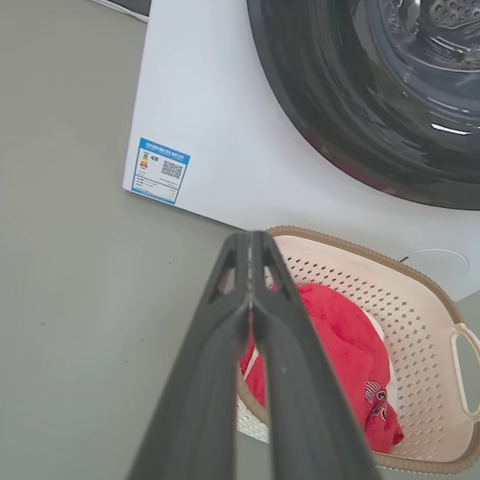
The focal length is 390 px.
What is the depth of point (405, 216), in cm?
53.5
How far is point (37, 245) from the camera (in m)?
0.495
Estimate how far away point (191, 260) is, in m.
0.568
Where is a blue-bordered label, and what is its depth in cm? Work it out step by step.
Location: (160, 167)
Edges: (135, 164), (182, 179)
Size in the image = sqrt((182 - 135)**2 + (179 - 164)**2) = 49 px
Actual size ~ 6.8 cm
Depth = focal length * actual size / size in the image = 390 * 6.8 / 49 = 54.1 cm
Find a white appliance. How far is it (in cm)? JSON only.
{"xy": [212, 129], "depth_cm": 48.6}
